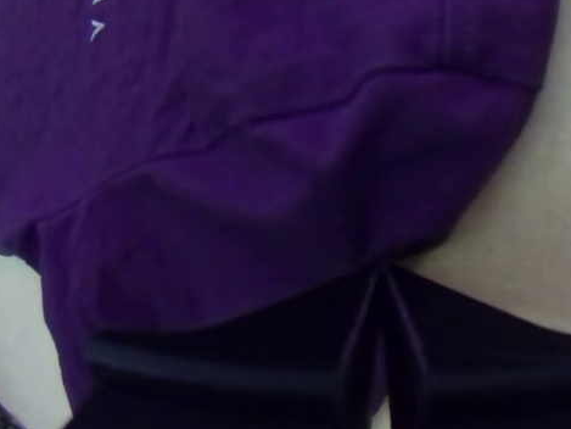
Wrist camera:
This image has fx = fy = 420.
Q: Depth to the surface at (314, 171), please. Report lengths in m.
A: 0.103 meters.
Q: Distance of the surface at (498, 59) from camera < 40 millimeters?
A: No.
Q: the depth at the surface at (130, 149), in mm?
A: 146 millimeters.
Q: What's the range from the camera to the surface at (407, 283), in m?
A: 0.081 meters.
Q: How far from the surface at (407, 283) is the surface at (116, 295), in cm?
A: 12.8 centimeters.
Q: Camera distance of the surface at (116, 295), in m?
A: 0.163 meters.
